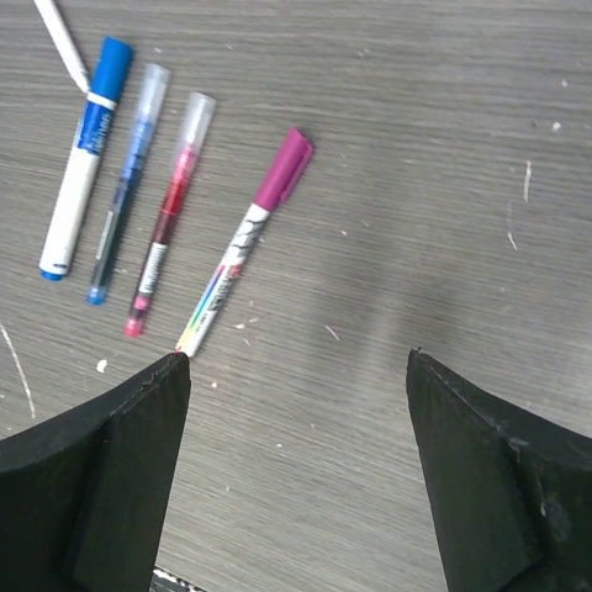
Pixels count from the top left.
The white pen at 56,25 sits 26.2 centimeters from the gripper's fingertips.
